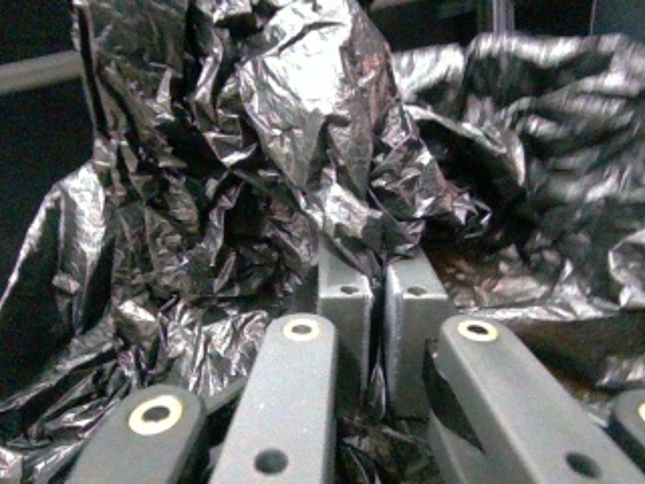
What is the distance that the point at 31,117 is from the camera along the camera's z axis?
3.162ft

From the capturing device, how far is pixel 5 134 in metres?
0.95

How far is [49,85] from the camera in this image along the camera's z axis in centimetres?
96.2

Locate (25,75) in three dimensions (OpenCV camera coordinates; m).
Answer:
(-0.647, -0.362, 0.942)

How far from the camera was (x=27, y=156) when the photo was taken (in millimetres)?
983

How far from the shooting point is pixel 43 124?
0.98 metres

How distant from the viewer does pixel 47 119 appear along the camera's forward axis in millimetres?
978

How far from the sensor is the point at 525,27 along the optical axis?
1382 mm

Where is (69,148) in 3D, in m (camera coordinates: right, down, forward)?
(-0.590, -0.219, 1.013)

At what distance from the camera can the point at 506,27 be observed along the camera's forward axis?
1.35 meters

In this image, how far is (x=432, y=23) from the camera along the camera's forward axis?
1.34m
